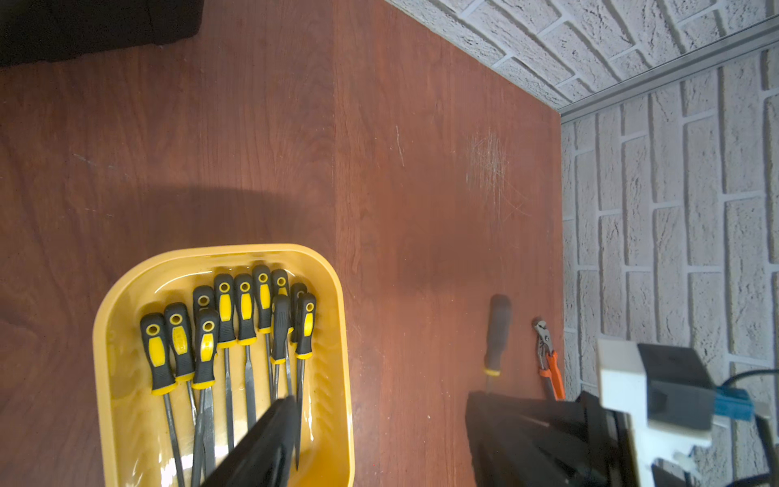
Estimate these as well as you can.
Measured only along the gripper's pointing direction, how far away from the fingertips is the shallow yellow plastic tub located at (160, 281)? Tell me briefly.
Something like 130 millimeters.

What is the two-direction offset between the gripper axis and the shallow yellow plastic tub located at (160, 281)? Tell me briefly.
Shift 187 millimeters left and 37 millimeters down.

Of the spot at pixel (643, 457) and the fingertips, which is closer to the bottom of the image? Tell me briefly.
The spot at pixel (643, 457) is nearer the bottom of the image than the fingertips.

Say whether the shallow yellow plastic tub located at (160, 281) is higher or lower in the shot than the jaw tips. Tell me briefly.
In the shot, the shallow yellow plastic tub located at (160, 281) appears higher than the jaw tips.

